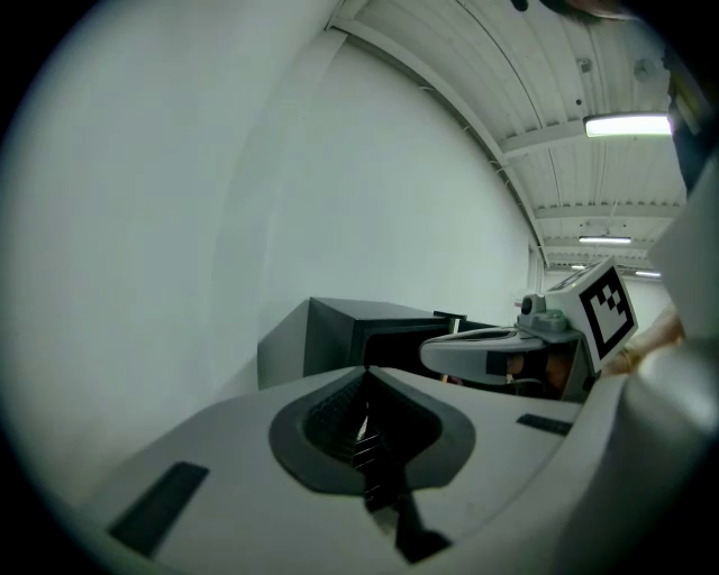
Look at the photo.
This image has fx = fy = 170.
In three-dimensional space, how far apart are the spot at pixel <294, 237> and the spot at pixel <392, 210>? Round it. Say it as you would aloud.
forty-eight centimetres
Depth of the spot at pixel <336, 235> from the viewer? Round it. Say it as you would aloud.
sixty-five centimetres
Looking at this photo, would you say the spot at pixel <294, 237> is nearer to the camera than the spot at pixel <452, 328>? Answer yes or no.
no
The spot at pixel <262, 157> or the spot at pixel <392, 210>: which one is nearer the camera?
the spot at pixel <262, 157>
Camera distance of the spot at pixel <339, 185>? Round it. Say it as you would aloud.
sixty-four centimetres
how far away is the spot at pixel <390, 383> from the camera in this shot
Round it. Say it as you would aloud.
eight centimetres
